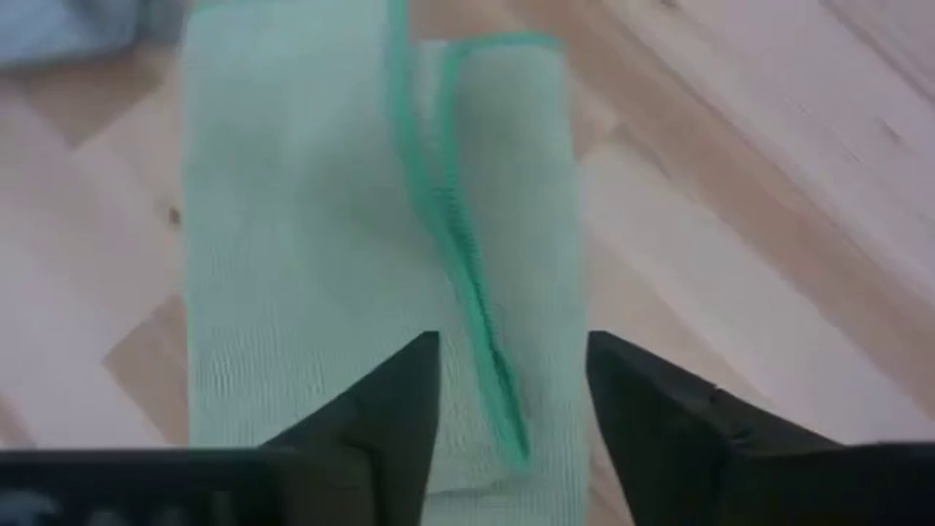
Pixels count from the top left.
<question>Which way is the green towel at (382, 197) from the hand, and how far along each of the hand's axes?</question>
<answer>Left 1.8 inches / up 0.5 inches / forward 3.7 inches.</answer>
